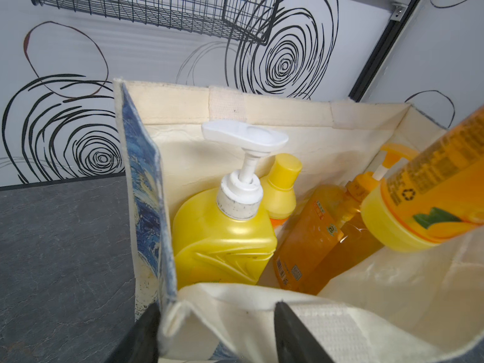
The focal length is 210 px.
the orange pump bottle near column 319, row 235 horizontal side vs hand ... Right
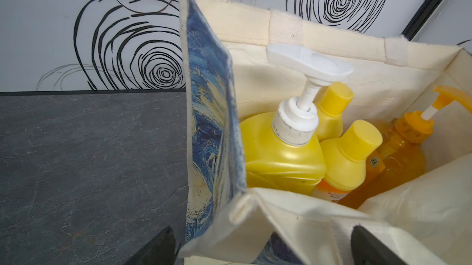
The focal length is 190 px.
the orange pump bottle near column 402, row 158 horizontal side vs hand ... Right
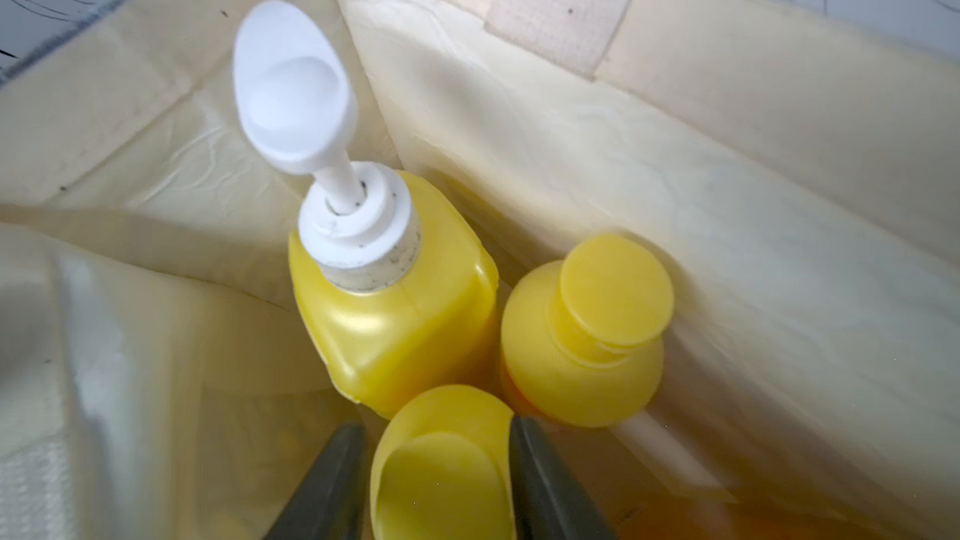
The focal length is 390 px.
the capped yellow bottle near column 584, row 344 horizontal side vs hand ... Right
